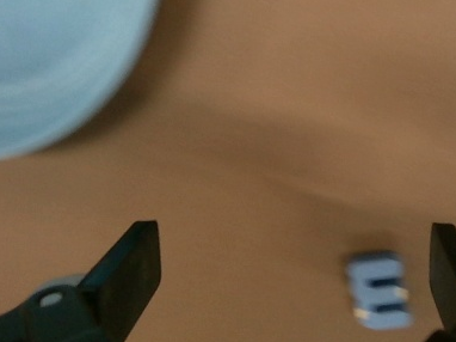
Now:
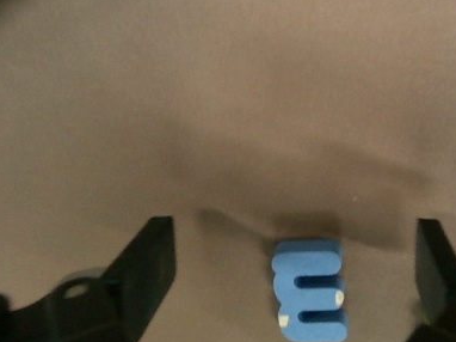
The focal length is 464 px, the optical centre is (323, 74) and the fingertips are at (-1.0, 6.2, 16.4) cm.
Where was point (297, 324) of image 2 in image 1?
[372, 315]
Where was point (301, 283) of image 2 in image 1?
[372, 284]
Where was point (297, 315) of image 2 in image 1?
[371, 308]
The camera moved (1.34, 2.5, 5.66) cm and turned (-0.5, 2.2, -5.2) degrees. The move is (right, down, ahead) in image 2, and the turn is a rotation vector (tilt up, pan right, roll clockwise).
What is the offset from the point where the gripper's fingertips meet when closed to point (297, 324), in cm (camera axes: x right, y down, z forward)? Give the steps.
Match in image 1: (372, 315)
Lens distortion: small
Corrected for the turn = (372, 315) rotated by (0.5, -2.2, 5.2) degrees = (332, 312)
Shift in x = 332 - 297 = 35 px
Pixels from centre = 332 - 323 = 9 px
Depth = (focal length * move right - pixels from centre * move ahead) / shift = (464 * 1.34 - 9 * 5.66) / 35 = (621.76 - 50.94) / 35 = 570.82 / 35 = 16.3 cm
Right of the camera = (x - centre x) * depth / focal length = (297 - 323) * 16.3 / 464 = -0.9 cm
Down from the camera = (y - centre y) * depth / focal length = (324 - 74) * 16.3 / 464 = 8.8 cm
Offset = (right, down, depth) - fingertips = (-0.9, 8.8, 16.3) - (-1.0, 6.2, 16.4) = (0.1, 2.6, -0.1) cm
Would closing now pinch that exact spot? no
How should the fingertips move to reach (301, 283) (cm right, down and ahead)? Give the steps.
Match in image 1: (372, 284)
Lens distortion: small
Corrected for the turn = (372, 284) rotated by (0.5, -2.2, 5.2) degrees = (335, 281)
Shift in x = 335 - 301 = 34 px
Pixels from centre = 335 - 323 = 12 px
Depth = (focal length * move right - pixels from centre * move ahead) / shift = (464 * 1.34 - 12 * 5.66) / 34 = (621.76 - 67.92) / 34 = 553.84 / 34 = 16.3 cm
Right of the camera = (x - centre x) * depth / focal length = (301 - 323) * 16.3 / 464 = -0.8 cm
Down from the camera = (y - centre y) * depth / focal length = (283 - 74) * 16.3 / 464 = 7.3 cm
Offset = (right, down, depth) - fingertips = (-0.8, 7.3, 16.3) - (-1.0, 6.2, 16.4) = (0.2, 1.1, -0.1) cm
Would closing now pinch that exact spot? maybe
